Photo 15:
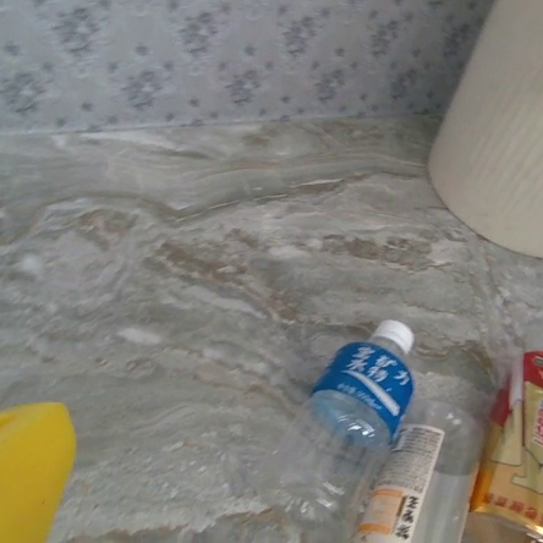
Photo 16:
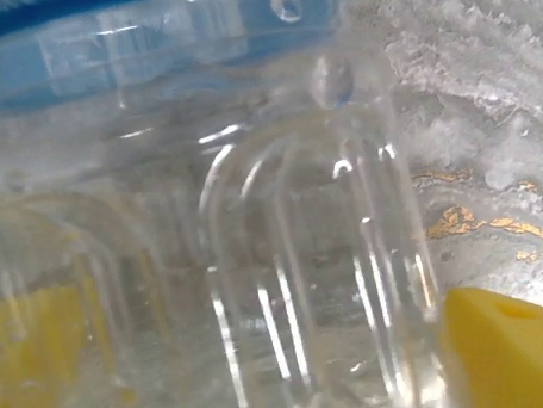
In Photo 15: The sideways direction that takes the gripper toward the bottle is right.
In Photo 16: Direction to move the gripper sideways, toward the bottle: left.
